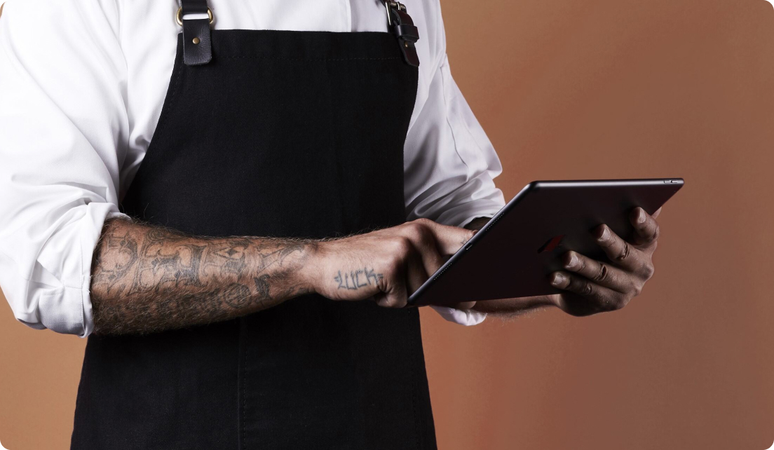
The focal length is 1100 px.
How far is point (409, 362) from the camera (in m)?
1.231
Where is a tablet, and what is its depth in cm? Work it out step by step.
Position in the image: (541, 238)
Edge pixels: (409, 303), (678, 178)
Apparent size = sqrt((678 - 409)**2 + (303 - 178)**2) = 297 px
Physical size ~ 26.5 cm
Distance from the camera = focal length * physical size / apparent size = 1100 * 26.5 / 297 = 98.1 cm
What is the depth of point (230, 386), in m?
1.093
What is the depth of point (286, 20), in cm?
116.8
